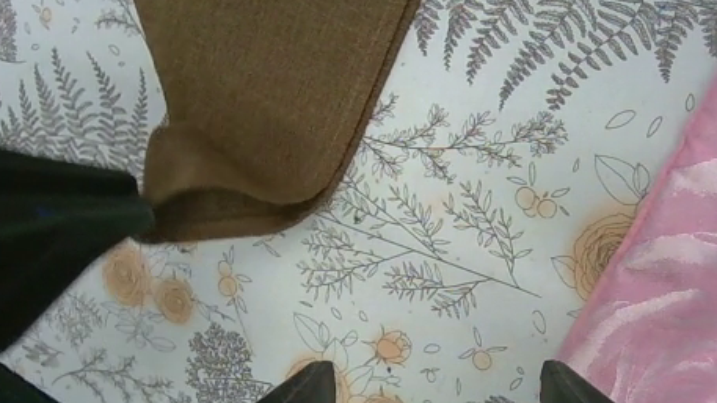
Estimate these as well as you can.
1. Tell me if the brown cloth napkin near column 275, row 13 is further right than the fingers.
no
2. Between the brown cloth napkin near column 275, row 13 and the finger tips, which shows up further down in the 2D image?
the finger tips
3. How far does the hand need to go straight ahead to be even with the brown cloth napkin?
0.214 m
